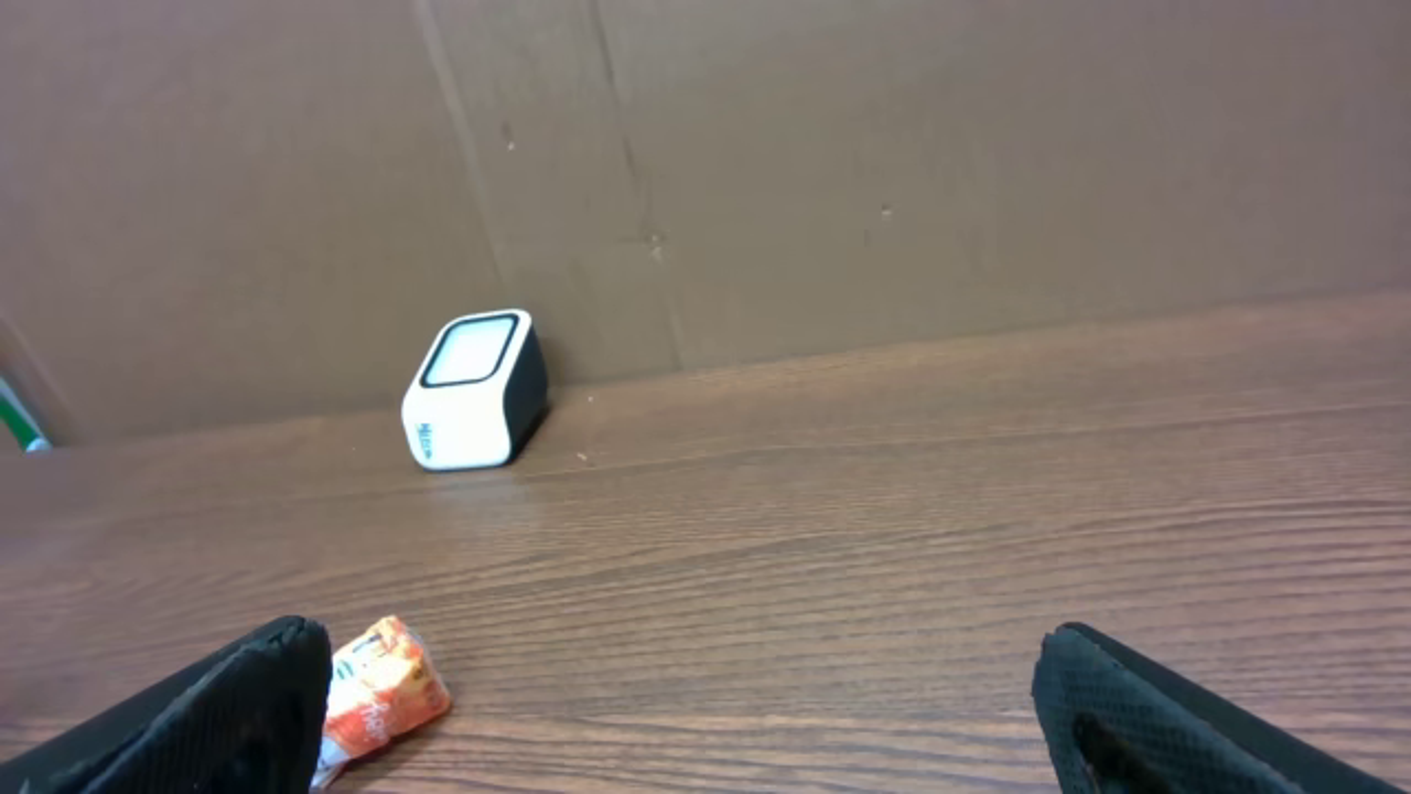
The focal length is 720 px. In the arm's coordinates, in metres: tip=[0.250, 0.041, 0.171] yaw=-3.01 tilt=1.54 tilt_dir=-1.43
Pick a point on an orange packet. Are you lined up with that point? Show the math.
Orange packet: at (389, 695)
Where the gripper would land if lowered straight down: below the image
Offset right in the image ≈ -0.173 m
Offset up in the image ≈ 0.151 m
Image right, in the arm's axes = (cos(yaw), sin(yaw)) = (cos(-3.01), sin(-3.01)) = (-0.991, -0.131)
Image up, in the arm's axes = (-sin(yaw), cos(yaw)) = (0.131, -0.991)
Move = offset right × image right + offset up × image up = -0.173 × (-0.991, -0.131) + 0.151 × (0.131, -0.991) = (0.191, -0.127) m
New position = tip + move = (0.250, 0.041) + (0.191, -0.127) = (0.441, -0.086) m
Distance to move = √(0.191² + (-0.127)²) = 0.229 m
Lined up (within 0.02 m)? 0.229 ≥ 0.02, so no
